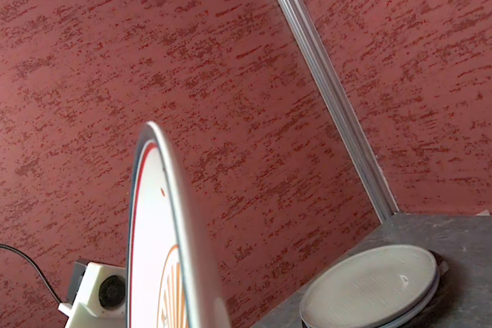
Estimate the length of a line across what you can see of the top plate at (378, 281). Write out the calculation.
Real span ≈ 20.4 cm
Edges: (300, 315), (436, 264)
Span in pixels = √((436 − 300)² + (315 − 264)²) = 145 px
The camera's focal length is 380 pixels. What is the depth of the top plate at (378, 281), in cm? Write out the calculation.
Depth = focal length × real span / span in pixels = 380 × 20.4 / 145 = 53.5 cm
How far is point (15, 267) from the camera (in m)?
0.68
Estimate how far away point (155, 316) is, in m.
0.19
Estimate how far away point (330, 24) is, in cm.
77.3
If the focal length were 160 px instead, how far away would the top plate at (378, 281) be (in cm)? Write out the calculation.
Depth = focal length × real span / span in pixels = 160 × 20.4 / 145 = 22.5 cm
